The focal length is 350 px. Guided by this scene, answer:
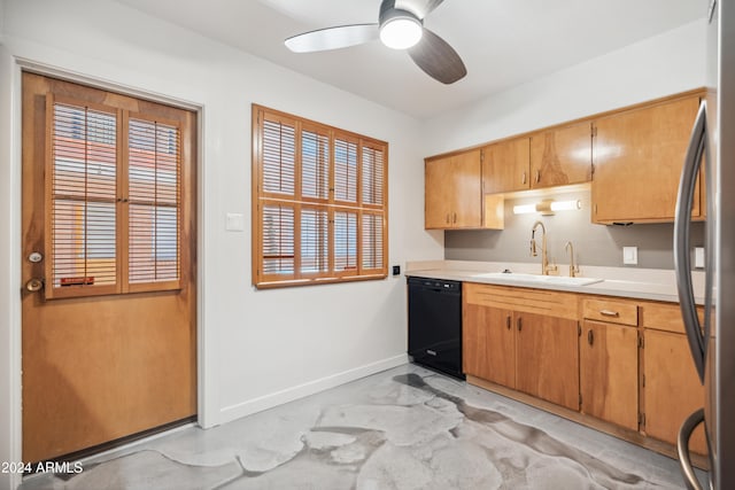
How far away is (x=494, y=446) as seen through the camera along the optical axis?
2062 millimetres

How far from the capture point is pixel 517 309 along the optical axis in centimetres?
268

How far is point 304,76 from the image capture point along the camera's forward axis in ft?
9.23

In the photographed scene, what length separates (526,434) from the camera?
2.20 metres

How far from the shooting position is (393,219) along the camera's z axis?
3.49 meters

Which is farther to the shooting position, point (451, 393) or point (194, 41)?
point (451, 393)

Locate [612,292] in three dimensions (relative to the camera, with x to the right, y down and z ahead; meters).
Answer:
(1.53, 0.29, 2.18)

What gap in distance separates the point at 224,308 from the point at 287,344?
23.3 inches

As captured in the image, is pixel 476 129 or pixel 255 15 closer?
pixel 255 15

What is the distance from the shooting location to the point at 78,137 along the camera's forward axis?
1.92 metres

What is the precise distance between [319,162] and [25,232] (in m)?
1.86

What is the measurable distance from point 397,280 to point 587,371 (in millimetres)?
1736

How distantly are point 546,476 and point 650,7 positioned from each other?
265cm

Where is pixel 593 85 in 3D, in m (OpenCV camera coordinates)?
(1.64, -1.16, 2.55)

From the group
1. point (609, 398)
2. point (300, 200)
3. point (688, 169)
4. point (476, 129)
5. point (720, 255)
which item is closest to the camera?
point (720, 255)

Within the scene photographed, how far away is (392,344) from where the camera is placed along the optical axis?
345cm

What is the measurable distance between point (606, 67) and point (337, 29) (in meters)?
2.00

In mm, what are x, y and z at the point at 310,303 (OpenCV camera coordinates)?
(-460, 473, 2830)

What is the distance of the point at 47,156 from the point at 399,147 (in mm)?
2695

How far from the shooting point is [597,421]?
2271 millimetres

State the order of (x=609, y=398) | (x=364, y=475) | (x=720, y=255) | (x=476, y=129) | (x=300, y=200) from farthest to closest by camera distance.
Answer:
(x=476, y=129) > (x=300, y=200) > (x=609, y=398) > (x=364, y=475) > (x=720, y=255)

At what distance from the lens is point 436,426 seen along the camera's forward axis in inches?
90.6

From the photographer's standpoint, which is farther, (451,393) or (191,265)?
(451,393)
